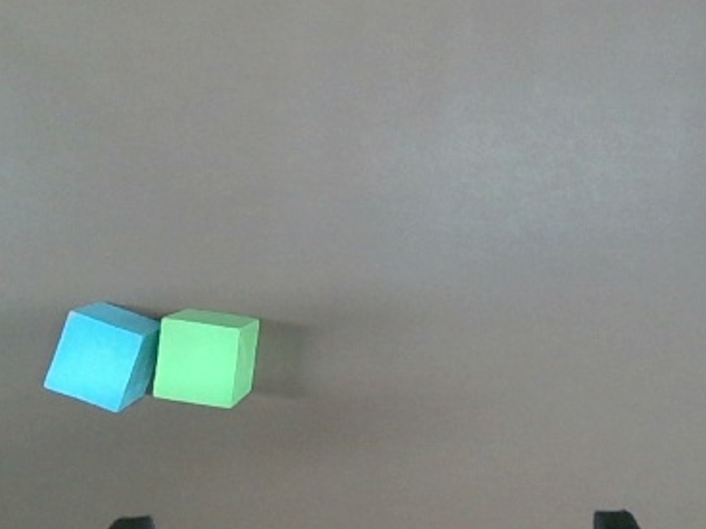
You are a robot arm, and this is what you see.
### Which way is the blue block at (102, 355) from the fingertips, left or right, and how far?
It comes to 224 millimetres left.

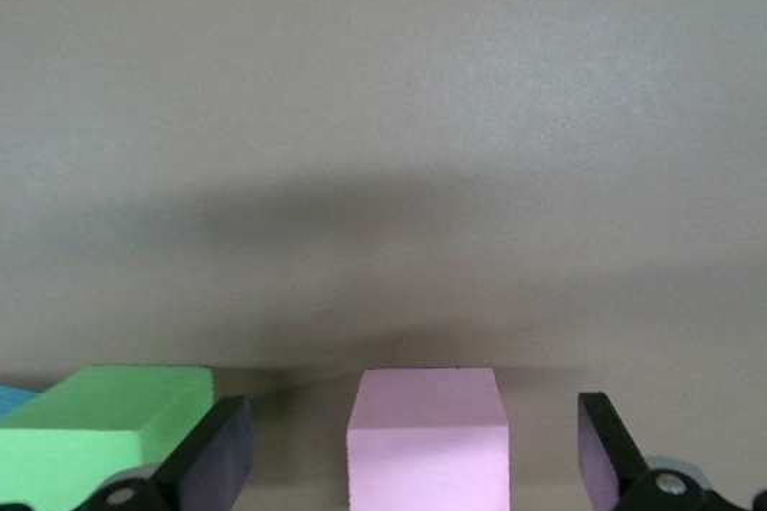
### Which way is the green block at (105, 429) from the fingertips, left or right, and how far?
It comes to 119 millimetres left.

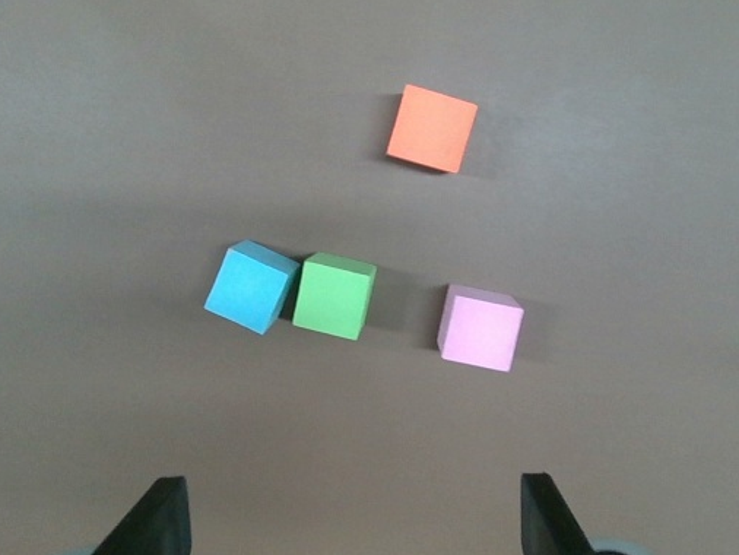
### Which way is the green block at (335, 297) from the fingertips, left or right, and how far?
It comes to 37 millimetres left.

